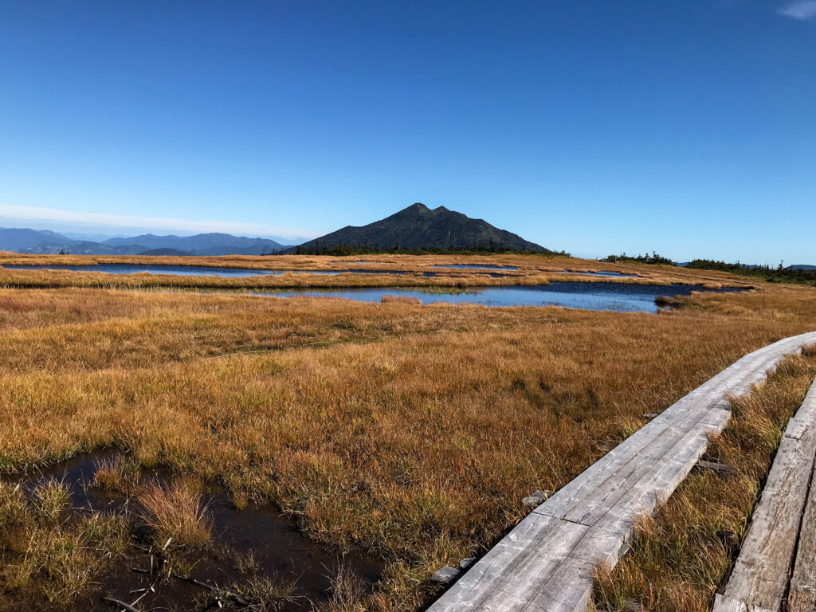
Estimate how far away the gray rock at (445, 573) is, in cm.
338.1
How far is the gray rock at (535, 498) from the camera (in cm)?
443.0
